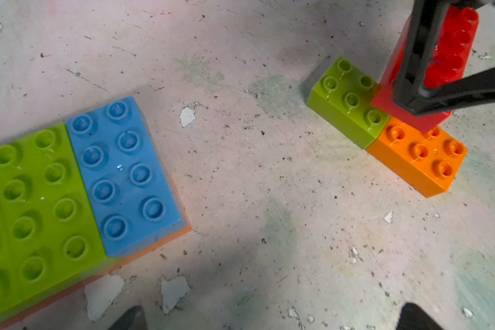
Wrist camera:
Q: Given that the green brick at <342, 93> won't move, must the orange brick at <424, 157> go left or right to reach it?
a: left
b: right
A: a: left
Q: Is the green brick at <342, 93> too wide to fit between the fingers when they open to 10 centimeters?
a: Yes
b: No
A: b: No
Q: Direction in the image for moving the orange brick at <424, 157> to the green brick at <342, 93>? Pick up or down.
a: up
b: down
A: a: up
